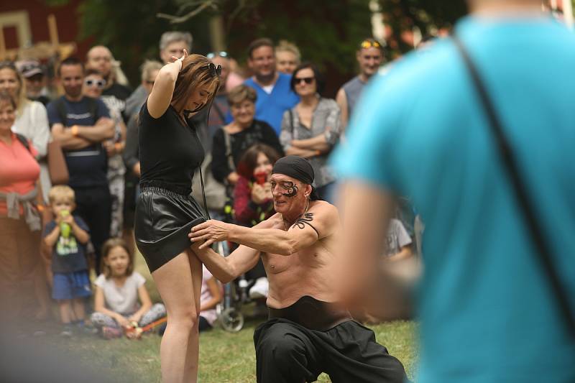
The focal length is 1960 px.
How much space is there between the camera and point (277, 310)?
10055 mm

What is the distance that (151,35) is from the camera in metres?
29.7

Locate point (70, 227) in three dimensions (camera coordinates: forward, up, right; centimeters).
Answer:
(1675, -31, -186)

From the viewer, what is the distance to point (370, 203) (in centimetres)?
381

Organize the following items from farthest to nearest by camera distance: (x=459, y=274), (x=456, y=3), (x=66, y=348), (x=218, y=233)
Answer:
(x=456, y=3), (x=66, y=348), (x=218, y=233), (x=459, y=274)

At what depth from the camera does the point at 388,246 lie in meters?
15.8

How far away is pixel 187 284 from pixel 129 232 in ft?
29.0

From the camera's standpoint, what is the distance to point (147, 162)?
32.0ft

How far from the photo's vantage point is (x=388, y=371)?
9.76 metres

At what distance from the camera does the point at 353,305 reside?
4059mm

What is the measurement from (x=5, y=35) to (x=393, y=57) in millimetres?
21667

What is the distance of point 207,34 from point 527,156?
34649mm

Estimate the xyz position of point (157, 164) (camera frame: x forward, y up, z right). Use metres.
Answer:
(9.71, 0.14, -0.64)

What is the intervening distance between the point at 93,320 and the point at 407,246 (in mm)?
2629

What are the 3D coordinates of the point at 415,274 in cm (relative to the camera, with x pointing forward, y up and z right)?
(410, -17, 27)

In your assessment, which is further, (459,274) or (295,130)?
(295,130)

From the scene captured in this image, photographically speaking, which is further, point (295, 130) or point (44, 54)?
point (44, 54)

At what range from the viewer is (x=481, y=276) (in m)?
3.72

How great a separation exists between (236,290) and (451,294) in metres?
12.7

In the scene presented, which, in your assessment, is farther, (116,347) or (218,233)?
(116,347)

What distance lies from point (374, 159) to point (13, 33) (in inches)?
1764

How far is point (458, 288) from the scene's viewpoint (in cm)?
377

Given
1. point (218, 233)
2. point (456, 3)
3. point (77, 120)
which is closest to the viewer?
point (218, 233)
